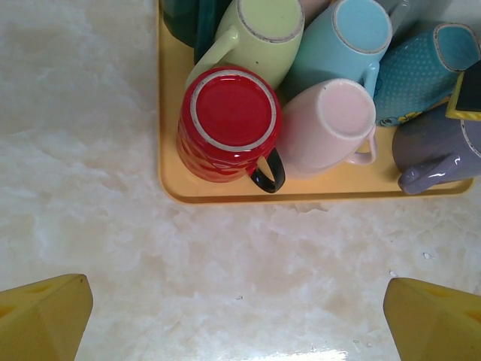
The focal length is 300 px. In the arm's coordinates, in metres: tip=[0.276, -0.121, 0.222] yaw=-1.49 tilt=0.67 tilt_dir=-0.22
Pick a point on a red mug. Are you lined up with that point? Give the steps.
Red mug: at (229, 124)
Where the gripper would land if lowered vertically: (189, 254)
Offset right in the image: about 0.022 m
Offset up in the image: about 0.105 m
Image right, in the arm's axes = (cos(yaw), sin(yaw)) = (cos(-1.49), sin(-1.49)) = (0.081, -0.997)
Image up, in the arm's axes = (-sin(yaw), cos(yaw)) = (0.997, 0.081)
Move = offset right * image right + offset up * image up = 0.022 * (0.081, -0.997) + 0.105 * (0.997, 0.081) = (0.106, -0.013) m
Target = tip + move = (0.276, -0.121) + (0.106, -0.013) = (0.382, -0.134) m
Distance to move = sqrt(0.106^2 + (-0.013)^2) = 0.107 m
Lined up (within 0.02 m)? 0.107 >= 0.02, so no
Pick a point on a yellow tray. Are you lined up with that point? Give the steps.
Yellow tray: at (167, 150)
Where the gripper would land if lowered vertically: (189, 254)
Offset right in the image: about -0.027 m
Offset up in the image: about 0.105 m
Image right, in the arm's axes = (cos(yaw), sin(yaw)) = (cos(-1.49), sin(-1.49)) = (0.081, -0.997)
Image up, in the arm's axes = (-sin(yaw), cos(yaw)) = (0.997, 0.081)
Move = offset right * image right + offset up * image up = -0.027 * (0.081, -0.997) + 0.105 * (0.997, 0.081) = (0.102, 0.035) m
Target = tip + move = (0.276, -0.121) + (0.102, 0.035) = (0.378, -0.086) m
Distance to move = sqrt(0.102^2 + 0.035^2) = 0.108 m
Lined up (within 0.02 m)? 0.108 >= 0.02, so no
